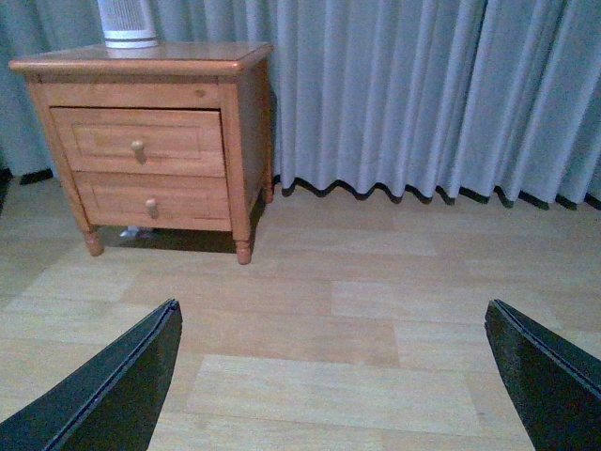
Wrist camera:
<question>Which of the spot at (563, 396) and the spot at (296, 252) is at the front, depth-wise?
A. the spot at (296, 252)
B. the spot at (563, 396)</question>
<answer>B</answer>
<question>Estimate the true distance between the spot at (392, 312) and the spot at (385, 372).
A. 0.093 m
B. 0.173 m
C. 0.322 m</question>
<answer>B</answer>
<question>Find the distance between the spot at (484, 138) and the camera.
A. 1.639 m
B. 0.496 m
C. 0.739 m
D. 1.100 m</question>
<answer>D</answer>
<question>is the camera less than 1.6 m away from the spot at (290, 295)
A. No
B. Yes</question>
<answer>B</answer>
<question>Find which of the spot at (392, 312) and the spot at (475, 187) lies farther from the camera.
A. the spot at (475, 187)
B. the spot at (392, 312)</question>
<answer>A</answer>
